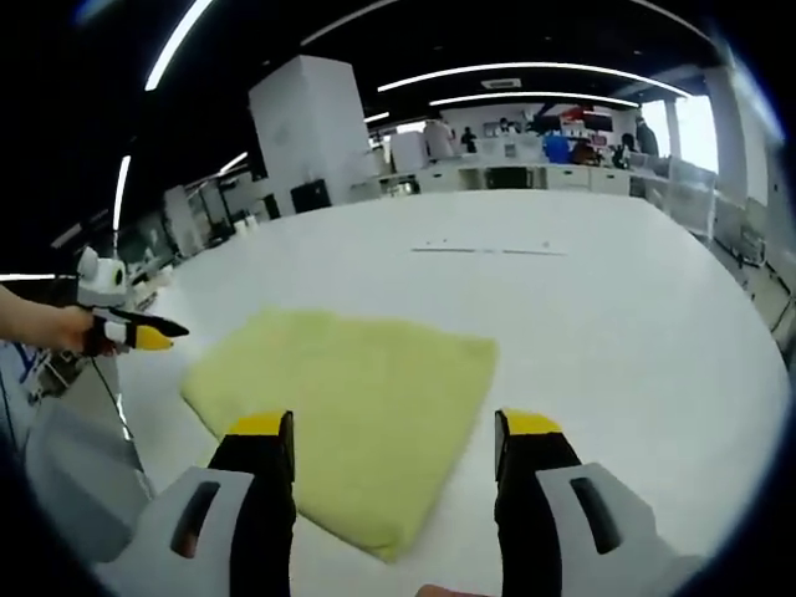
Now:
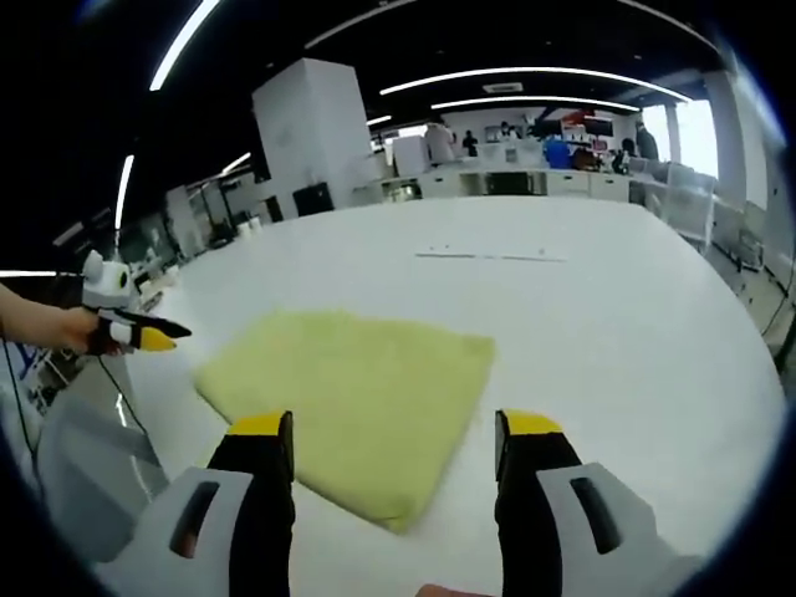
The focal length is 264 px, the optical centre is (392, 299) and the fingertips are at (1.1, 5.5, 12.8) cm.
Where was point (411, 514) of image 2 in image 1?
[401, 541]
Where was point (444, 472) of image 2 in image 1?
[445, 481]
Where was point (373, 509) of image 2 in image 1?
[365, 534]
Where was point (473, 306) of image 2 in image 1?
[472, 303]
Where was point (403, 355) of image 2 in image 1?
[397, 357]
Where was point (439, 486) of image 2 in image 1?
[439, 495]
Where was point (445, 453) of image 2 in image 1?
[447, 463]
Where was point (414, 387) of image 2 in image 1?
[409, 393]
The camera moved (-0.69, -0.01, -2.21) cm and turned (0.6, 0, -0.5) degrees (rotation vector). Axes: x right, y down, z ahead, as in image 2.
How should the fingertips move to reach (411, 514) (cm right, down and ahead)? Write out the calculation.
Same point in image 1: (401, 541)
Lens distortion: too large to triangulate
Depth by eye ≈ 13.7 cm
Right of the camera ≈ 1.3 cm
Down from the camera ≈ 15.0 cm
From the fingertips = (right, down, depth) - fingertips = (1.3, 15.0, 13.7) - (1.1, 5.5, 12.8) = (0.2, 9.5, 0.9) cm
Between the fingers? no
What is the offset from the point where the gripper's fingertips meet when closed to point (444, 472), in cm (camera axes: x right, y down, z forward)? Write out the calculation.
Same point in image 1: (445, 481)
Lens distortion: too large to triangulate
Depth by eye ≈ 16.8 cm
Right of the camera ≈ 4.0 cm
Down from the camera ≈ 13.3 cm
From the fingertips = (right, down, depth) - fingertips = (4.0, 13.3, 16.8) - (1.1, 5.5, 12.8) = (2.9, 7.8, 4.0) cm
Between the fingers? no
